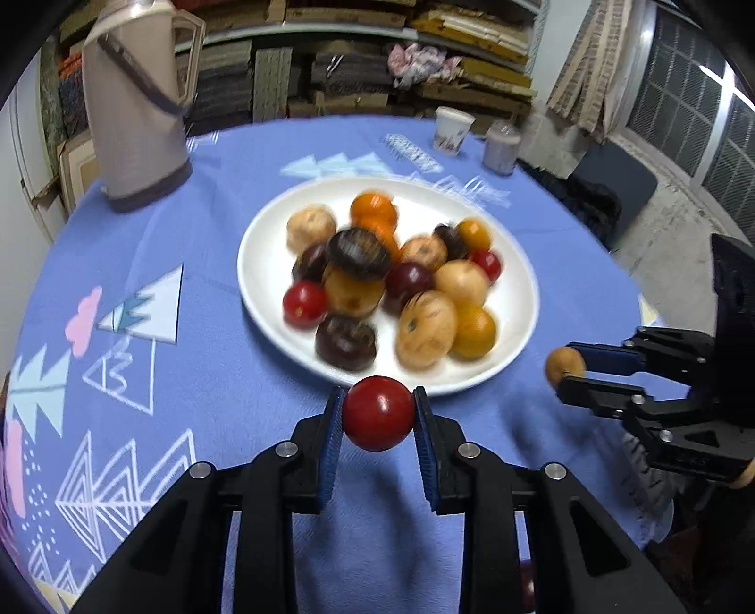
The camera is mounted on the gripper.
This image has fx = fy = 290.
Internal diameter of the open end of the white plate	238 millimeters
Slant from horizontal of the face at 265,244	48°
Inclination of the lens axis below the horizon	51°
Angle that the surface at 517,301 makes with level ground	51°
